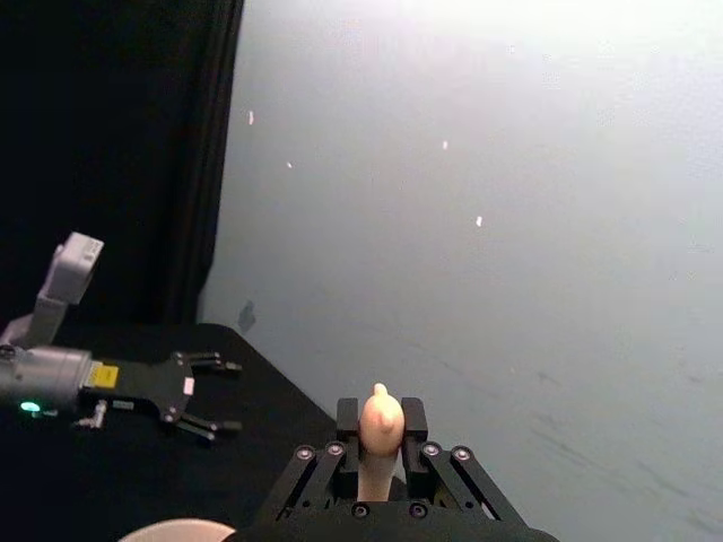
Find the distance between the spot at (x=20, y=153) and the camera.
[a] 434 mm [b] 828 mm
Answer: [b]
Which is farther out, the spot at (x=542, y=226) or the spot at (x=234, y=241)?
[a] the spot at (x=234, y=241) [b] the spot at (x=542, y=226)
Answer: [a]
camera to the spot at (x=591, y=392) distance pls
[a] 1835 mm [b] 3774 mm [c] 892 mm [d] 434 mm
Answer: [d]
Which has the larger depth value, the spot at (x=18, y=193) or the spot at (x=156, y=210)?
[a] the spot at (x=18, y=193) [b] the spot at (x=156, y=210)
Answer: [b]
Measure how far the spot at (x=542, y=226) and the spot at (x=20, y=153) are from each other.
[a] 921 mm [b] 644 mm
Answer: [a]
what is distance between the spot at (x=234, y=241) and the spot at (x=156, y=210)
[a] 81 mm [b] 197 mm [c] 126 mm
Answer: [b]
